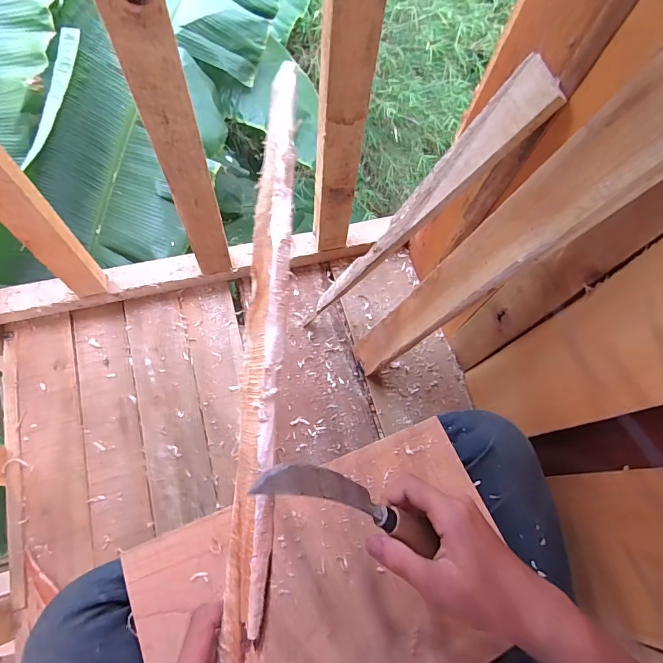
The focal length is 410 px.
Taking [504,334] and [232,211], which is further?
[232,211]

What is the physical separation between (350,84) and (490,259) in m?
0.245

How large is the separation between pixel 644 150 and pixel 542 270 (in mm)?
190

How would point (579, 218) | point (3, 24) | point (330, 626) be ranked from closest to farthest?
point (579, 218), point (330, 626), point (3, 24)

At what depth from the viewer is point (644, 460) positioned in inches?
16.74

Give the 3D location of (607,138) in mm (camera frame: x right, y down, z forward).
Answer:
(193, -136, 300)

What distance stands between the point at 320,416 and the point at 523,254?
40.0cm

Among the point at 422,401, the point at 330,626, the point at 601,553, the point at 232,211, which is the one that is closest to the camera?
the point at 330,626

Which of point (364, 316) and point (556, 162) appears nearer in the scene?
point (556, 162)

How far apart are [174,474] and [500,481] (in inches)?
17.69

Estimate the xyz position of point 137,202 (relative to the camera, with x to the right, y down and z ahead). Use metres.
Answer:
(-0.601, -0.399, 1.243)

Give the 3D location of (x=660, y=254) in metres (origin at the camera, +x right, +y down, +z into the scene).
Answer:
(0.255, -0.060, 0.334)

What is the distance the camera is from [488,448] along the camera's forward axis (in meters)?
0.450

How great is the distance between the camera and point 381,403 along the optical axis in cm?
67.2

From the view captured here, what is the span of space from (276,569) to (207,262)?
1.461ft

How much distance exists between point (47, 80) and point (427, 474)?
130.5 cm

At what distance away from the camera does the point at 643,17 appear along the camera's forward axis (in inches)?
11.81

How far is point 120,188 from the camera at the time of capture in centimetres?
123.4

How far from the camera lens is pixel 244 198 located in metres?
1.956

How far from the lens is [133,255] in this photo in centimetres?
126.2

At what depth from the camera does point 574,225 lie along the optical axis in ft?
1.074

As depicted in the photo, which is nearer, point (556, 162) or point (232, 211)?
point (556, 162)

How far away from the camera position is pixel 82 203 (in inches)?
47.39
